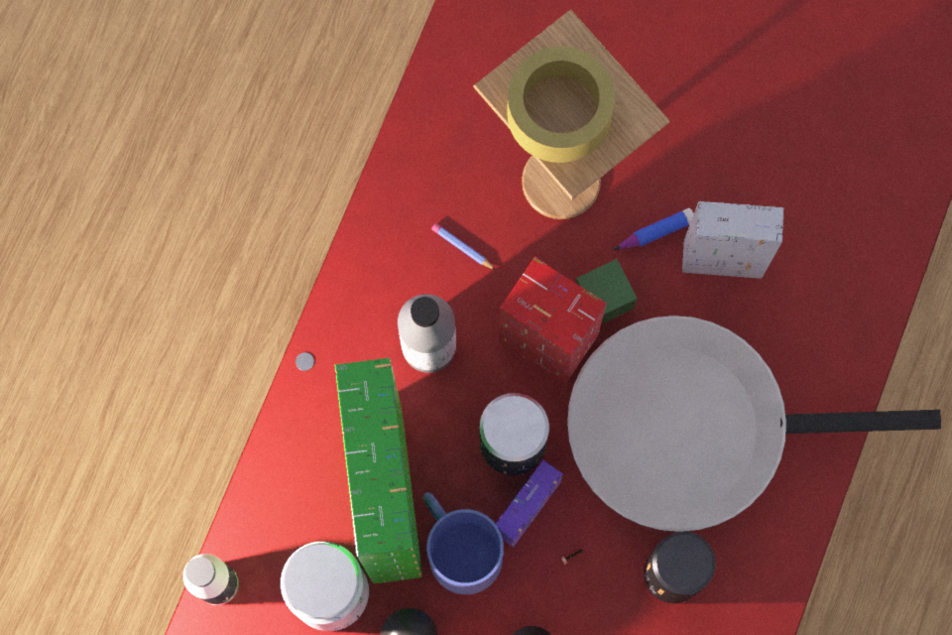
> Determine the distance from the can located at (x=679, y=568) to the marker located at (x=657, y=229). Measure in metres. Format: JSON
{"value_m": 0.41}
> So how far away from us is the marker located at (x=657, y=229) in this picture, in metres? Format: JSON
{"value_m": 2.25}
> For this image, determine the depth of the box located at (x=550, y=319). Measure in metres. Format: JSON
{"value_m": 2.08}
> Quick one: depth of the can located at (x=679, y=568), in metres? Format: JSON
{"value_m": 2.06}
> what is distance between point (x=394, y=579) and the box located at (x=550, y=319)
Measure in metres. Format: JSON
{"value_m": 0.34}
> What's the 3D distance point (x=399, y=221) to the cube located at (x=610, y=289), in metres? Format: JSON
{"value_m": 0.26}
